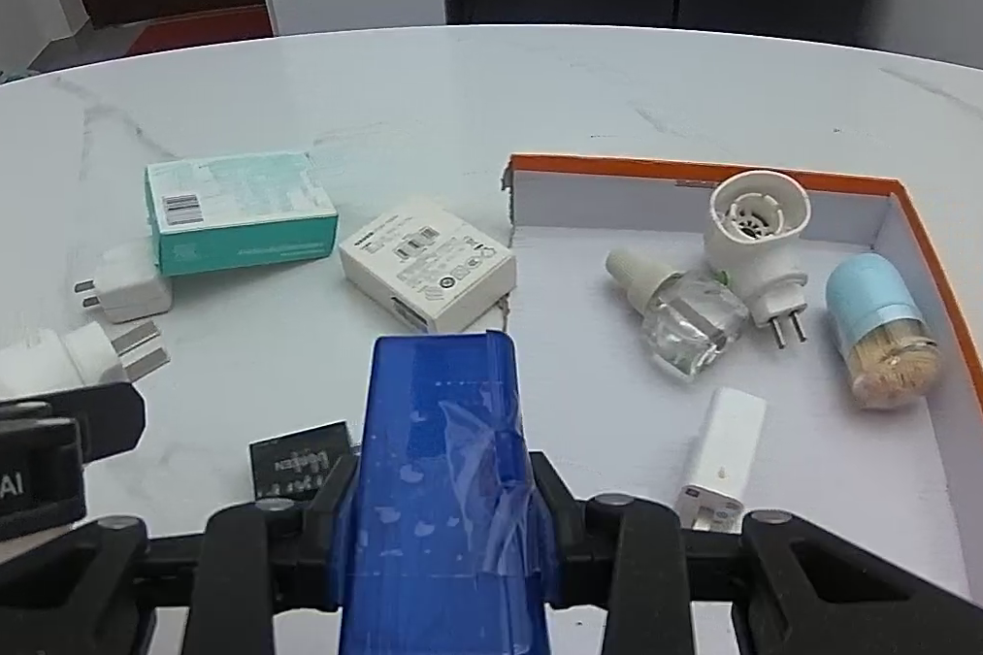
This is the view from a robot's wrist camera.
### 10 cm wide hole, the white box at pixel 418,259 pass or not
Yes

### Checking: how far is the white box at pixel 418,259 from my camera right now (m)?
0.362 m

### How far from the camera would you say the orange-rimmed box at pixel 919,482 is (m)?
0.275 m

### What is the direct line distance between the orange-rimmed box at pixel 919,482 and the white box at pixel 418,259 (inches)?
10.6 in

